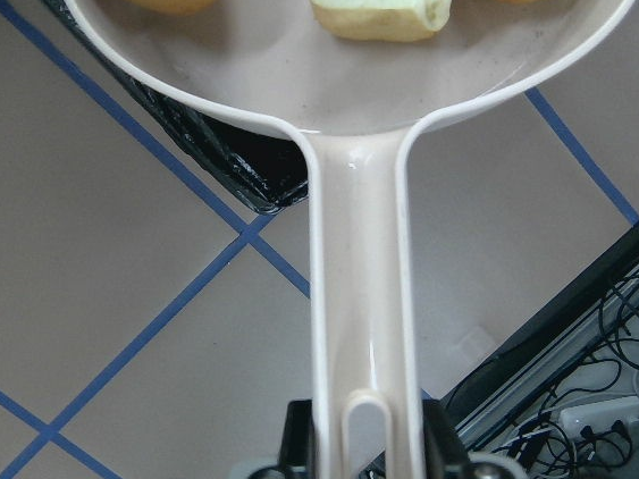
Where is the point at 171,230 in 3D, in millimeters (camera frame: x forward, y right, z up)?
(408, -114, 7)

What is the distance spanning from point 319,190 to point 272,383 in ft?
1.085

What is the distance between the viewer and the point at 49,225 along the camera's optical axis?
0.398 metres

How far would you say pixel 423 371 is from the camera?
18.20 inches

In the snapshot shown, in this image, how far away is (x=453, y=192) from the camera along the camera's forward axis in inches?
16.72

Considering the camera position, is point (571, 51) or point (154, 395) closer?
point (571, 51)

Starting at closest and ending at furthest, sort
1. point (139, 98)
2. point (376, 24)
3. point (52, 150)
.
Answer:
1. point (376, 24)
2. point (139, 98)
3. point (52, 150)

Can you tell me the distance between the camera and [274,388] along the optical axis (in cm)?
45.3

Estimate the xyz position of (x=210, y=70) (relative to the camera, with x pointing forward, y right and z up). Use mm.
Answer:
(230, -47, 73)

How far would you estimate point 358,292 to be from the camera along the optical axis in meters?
0.153

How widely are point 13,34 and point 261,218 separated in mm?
213

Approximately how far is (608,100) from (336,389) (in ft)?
1.263

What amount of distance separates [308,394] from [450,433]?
0.337 metres

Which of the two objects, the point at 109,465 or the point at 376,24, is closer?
the point at 376,24

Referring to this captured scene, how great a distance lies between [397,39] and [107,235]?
27.8 cm

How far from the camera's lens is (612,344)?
1.190 meters

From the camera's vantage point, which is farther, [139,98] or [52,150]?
[52,150]

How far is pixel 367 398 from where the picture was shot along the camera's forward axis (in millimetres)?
144

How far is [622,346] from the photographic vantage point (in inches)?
47.02

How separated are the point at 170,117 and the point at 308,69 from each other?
89 millimetres

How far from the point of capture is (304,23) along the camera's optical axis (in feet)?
0.760

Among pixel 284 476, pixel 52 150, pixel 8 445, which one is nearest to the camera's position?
pixel 284 476

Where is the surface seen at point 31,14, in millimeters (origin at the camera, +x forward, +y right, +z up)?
(362, -197, 154)
